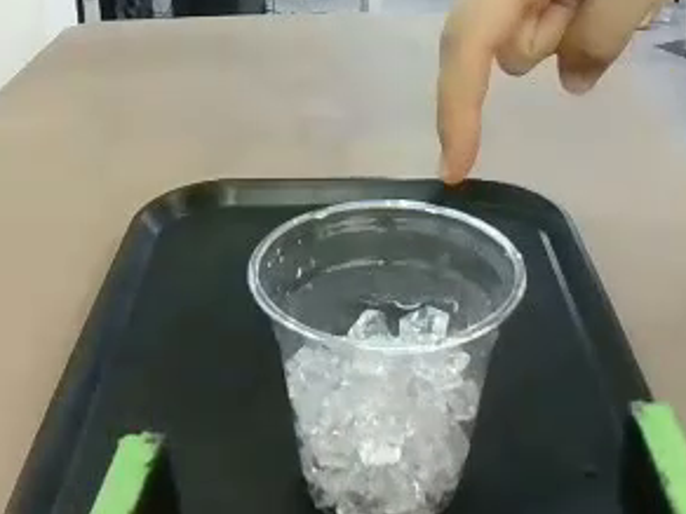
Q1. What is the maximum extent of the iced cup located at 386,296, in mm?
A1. 117

